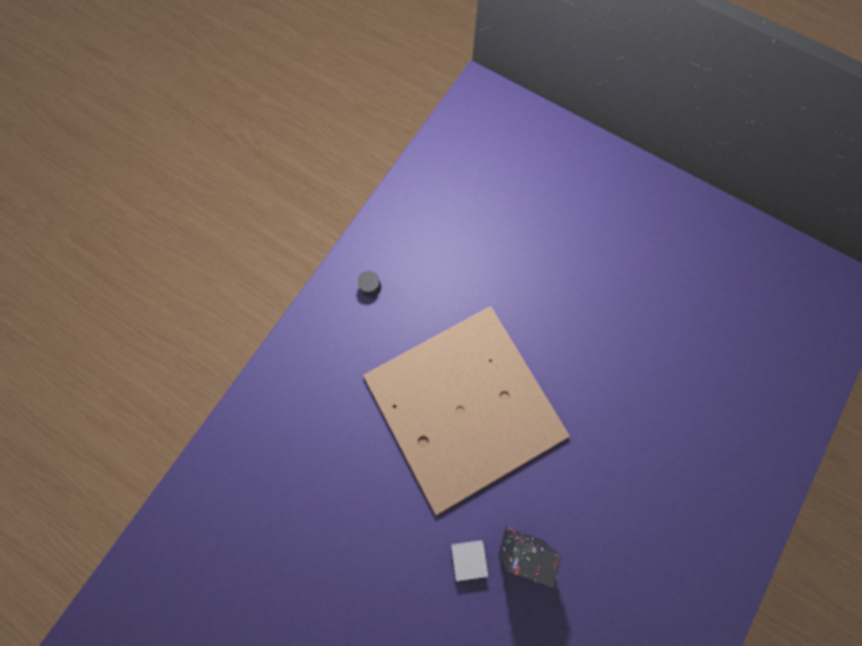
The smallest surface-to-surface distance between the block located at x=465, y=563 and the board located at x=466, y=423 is 42 mm.
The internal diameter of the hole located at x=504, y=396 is 15 mm.
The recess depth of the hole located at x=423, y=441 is 8 mm.
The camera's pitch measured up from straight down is 14 deg.
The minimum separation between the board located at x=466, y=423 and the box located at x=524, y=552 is 56 mm.
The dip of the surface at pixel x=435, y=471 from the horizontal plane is 0 deg.
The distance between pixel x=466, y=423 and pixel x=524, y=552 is 169 mm.
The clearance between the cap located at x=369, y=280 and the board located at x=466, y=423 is 95 mm.
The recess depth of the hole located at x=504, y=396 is 6 mm.
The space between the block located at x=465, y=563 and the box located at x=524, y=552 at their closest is 18 mm.
